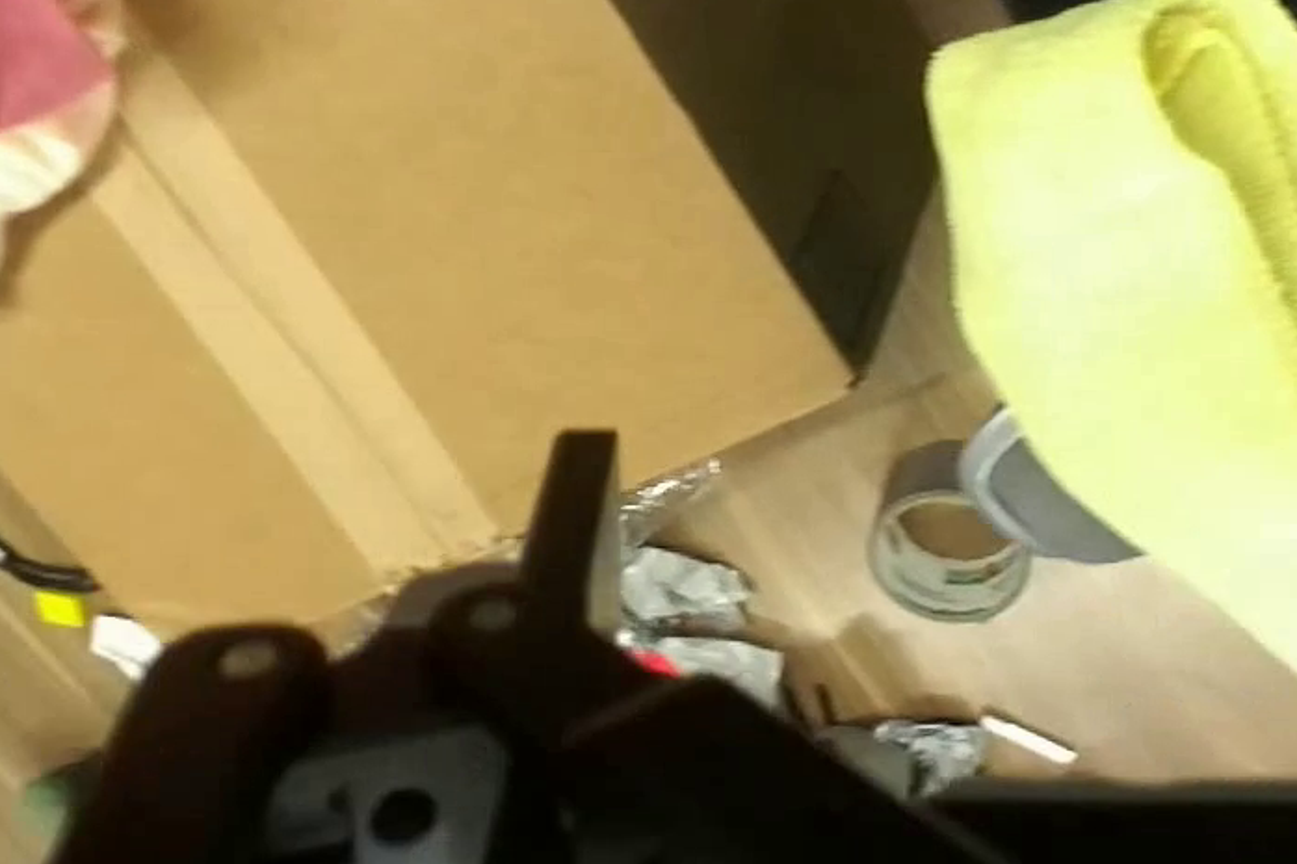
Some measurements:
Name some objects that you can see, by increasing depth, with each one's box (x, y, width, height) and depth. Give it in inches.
- tape roll: [868, 440, 163, 182]; 30.4 in
- crumpled plastic wrapper: [617, 459, 104, 91]; 31.2 in
- crumpled plastic wrapper: [619, 546, 132, 88]; 33.0 in
- crumpled plastic wrapper: [871, 719, 118, 78]; 33.7 in

